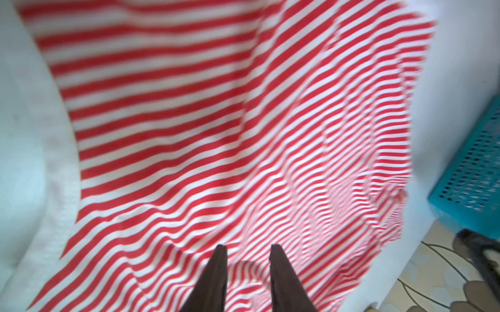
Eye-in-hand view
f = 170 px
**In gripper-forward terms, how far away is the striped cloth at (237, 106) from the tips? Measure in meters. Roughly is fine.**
0.07 m ahead.

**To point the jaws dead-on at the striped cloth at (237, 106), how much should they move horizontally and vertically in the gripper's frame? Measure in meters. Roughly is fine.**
Go 0.01 m to the left and 0.06 m up.

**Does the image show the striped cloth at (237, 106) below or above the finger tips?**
The striped cloth at (237, 106) appears above the finger tips in the image.

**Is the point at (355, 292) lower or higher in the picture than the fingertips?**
The point at (355, 292) is lower in the picture.

